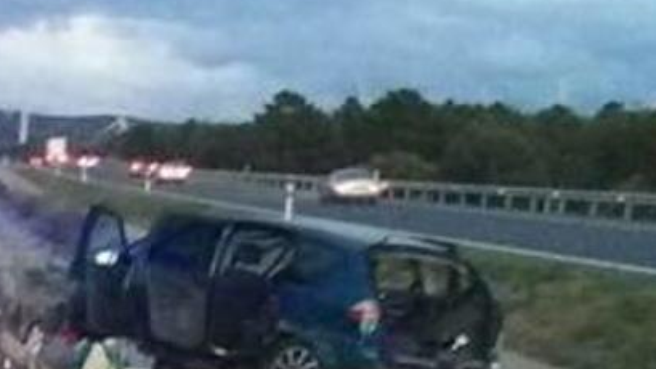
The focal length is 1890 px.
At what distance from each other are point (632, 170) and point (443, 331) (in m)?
62.9

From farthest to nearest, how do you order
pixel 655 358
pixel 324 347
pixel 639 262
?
pixel 639 262, pixel 655 358, pixel 324 347

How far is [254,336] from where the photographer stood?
576 inches

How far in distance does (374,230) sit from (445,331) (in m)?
1.13

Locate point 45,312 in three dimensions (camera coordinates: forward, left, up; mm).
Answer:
(16812, 2532, -1143)

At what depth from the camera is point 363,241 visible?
1444 cm

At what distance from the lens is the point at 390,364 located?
46.1ft

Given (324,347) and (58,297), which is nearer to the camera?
(324,347)

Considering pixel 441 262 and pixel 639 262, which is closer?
pixel 441 262

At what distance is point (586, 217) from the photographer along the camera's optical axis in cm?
5461

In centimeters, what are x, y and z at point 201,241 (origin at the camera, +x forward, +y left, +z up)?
(1532, 103, -46)

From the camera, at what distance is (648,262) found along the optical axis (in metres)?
33.0

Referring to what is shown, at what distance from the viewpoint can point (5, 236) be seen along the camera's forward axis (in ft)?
91.9

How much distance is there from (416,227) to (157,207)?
7.65 metres

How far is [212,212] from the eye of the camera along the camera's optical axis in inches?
672

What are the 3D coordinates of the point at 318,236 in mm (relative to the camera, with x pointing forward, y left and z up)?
(14698, 75, -406)

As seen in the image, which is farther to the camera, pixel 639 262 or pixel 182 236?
pixel 639 262

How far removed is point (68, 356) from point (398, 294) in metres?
2.63

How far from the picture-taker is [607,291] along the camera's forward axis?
24746mm

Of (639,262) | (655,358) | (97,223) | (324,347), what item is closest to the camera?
(324,347)

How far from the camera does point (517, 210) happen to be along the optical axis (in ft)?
196

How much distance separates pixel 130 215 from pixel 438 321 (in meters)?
28.3

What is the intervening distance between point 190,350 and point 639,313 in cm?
909
